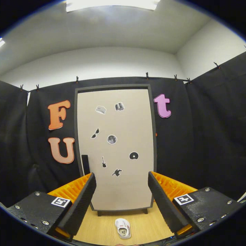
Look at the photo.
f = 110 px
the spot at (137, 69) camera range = 63.7 in
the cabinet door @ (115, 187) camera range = 18.4 in
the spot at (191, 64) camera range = 55.2 in
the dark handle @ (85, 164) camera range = 17.7 in
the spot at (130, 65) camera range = 63.6 in
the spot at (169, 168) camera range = 39.9 in
